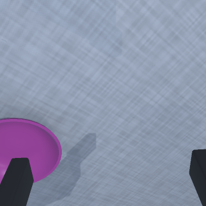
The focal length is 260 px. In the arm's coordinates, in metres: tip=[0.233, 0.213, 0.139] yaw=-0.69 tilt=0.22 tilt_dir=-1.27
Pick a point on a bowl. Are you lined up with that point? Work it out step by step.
Bowl: at (8, 144)
Where the gripper would land: (83, 74)
Gap right in the image ≈ -0.087 m
Gap up in the image ≈ -0.069 m
Image right, in the arm's axes = (cos(yaw), sin(yaw)) = (cos(-0.69), sin(-0.69)) = (0.771, -0.637)
Image up, in the arm's axes = (-sin(yaw), cos(yaw)) = (0.637, 0.771)
Move = gap right × image right + gap up × image up = -0.087 × (0.771, -0.637) + (-0.069) × (0.637, 0.771) = (-0.111, 0.002) m
Target = tip + move = (0.233, 0.213) + (-0.111, 0.002) = (0.122, 0.215) m
Length of the move = √((-0.111)² + 0.002²) = 0.111 m
Lined up (within 0.02 m)? 0.111 ≥ 0.02, so no
